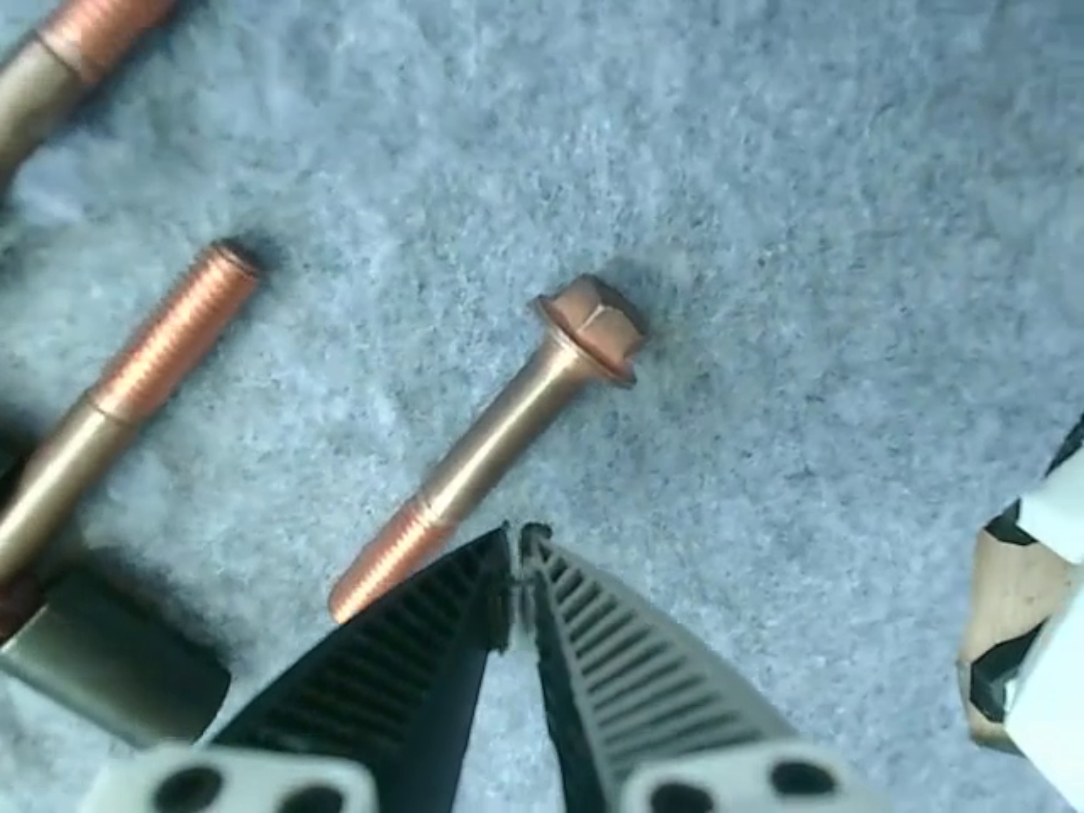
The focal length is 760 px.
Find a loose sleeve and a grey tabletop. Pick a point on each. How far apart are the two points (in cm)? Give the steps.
Loose sleeve: pixel (100, 669), depth ≈ 12.4 cm
Grey tabletop: pixel (815, 254), depth ≈ 12.9 cm
Gap across the image ≈ 13.6 cm
Depth gap = 12.9 - 12.4 = 0.5 cm
Straight-line distance = sqrt(gap across the image^2 + depth gap^2) = sqrt(13.6^2 + 0.5^2) = 13.6 cm
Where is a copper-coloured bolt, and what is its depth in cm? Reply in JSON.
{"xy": [492, 441], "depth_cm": 12.4}
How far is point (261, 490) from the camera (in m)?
0.131
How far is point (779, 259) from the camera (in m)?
0.129
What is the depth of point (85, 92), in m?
0.097
